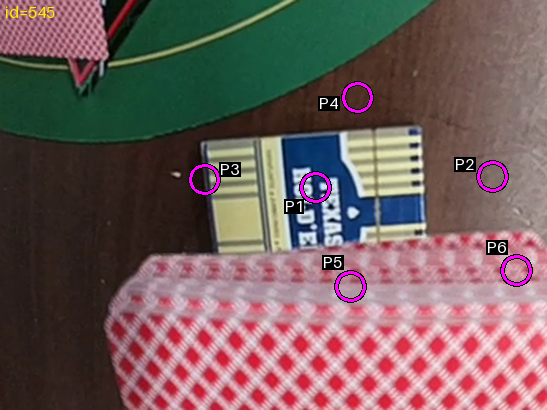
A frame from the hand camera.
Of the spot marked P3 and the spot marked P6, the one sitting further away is the spot marked P3.
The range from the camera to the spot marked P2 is 9 in.
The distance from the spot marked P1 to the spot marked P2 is 3 in.
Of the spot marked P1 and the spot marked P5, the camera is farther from the spot marked P1.
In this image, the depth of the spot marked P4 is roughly 9 in.
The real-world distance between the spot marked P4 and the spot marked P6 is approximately 7 in.
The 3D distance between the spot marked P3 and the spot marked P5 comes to 6 in.
